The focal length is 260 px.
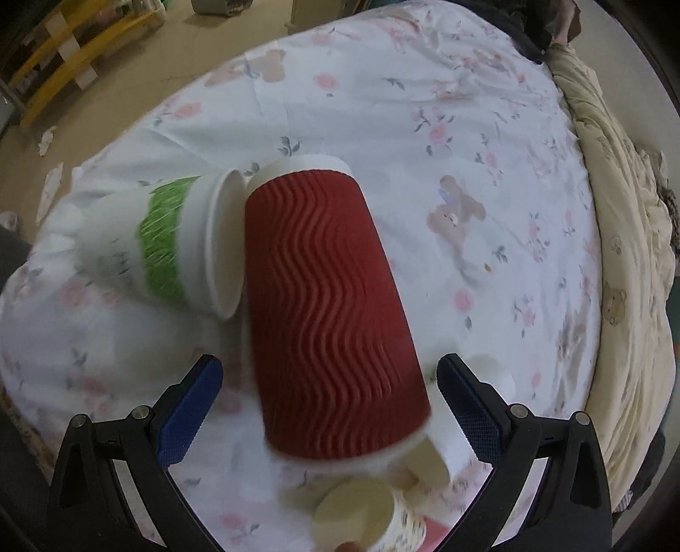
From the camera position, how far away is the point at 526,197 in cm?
21.0

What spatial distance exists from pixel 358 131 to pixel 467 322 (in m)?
0.166

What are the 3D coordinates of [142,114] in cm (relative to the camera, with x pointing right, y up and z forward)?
(-14.5, 13.1, 13.2)

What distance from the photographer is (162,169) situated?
0.408 ft

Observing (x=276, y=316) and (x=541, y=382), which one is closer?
(x=276, y=316)

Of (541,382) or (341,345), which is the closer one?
(341,345)

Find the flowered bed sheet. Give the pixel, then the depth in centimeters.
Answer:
(425, 106), 18.0 centimeters

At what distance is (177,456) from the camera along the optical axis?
6.1cm

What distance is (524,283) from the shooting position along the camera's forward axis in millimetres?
205

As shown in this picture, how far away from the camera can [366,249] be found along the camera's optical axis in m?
0.105

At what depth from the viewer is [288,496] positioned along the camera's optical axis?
148 millimetres

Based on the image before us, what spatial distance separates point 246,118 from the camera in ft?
0.450

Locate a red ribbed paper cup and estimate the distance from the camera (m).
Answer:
[327, 314], 0.091 m

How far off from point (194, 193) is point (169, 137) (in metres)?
0.084

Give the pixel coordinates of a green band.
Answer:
(170, 251)

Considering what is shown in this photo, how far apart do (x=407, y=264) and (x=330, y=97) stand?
13.3 centimetres

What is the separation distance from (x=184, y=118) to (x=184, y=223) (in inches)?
4.05

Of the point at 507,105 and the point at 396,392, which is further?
the point at 507,105

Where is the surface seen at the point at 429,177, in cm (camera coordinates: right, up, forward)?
(7.8, 8.2, 18.2)

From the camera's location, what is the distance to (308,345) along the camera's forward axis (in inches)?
3.51
